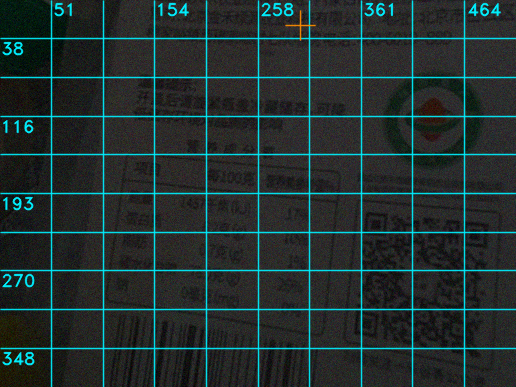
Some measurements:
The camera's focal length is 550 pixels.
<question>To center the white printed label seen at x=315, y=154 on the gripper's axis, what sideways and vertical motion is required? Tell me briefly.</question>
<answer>Approximately 0.001 metres right and 0.038 metres up.</answer>
